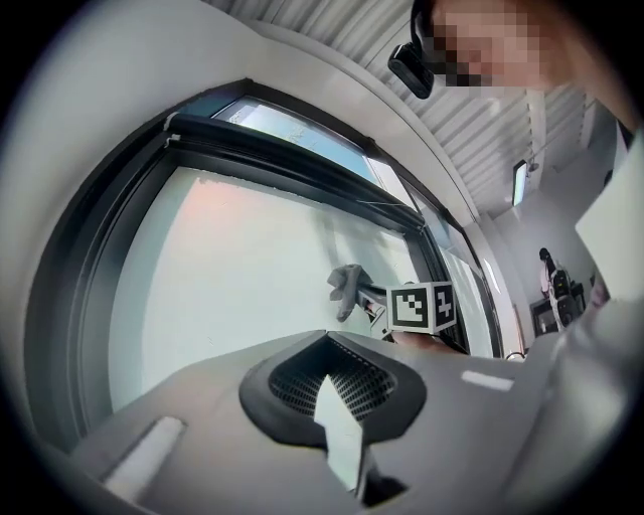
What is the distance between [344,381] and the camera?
83 millimetres

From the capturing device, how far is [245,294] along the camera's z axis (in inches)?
9.06

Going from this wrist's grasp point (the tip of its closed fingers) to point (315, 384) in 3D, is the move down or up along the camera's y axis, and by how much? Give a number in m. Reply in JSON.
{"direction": "down", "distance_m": 0.034}

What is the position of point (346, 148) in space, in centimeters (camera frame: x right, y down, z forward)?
(15.5, -69.4, 83.8)

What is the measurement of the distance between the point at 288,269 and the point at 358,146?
3.730ft

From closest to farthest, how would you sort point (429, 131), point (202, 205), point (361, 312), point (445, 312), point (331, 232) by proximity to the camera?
point (445, 312)
point (202, 205)
point (361, 312)
point (331, 232)
point (429, 131)

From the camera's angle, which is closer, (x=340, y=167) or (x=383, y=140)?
(x=340, y=167)

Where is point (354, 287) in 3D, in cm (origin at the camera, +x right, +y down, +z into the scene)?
(6.5, 6.0, 29.9)

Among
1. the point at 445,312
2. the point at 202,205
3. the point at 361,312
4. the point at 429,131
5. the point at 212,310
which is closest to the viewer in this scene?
the point at 445,312

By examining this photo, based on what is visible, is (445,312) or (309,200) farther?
(309,200)

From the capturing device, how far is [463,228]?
2024 millimetres

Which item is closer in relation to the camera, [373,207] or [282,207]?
[282,207]

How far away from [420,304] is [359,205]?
1.058ft

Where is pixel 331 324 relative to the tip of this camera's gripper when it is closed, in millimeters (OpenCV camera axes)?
(10, 79, 175)

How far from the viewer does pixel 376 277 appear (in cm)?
41.5

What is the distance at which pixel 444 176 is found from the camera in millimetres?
1287

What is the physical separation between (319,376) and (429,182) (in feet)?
6.332

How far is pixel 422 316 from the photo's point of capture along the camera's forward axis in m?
0.165

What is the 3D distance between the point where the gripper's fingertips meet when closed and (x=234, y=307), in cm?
18.0

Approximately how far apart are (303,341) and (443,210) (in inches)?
96.19

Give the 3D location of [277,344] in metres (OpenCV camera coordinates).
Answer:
(-0.027, 0.052, 0.082)

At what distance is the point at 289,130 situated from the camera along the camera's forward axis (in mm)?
600

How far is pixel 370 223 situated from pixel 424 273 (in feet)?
0.926

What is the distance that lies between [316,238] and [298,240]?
50mm

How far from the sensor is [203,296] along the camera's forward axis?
19.5cm

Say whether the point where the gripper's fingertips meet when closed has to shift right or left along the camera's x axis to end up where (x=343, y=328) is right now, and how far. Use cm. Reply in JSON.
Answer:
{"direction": "right", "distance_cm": 3.6}

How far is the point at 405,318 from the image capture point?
18.2 cm
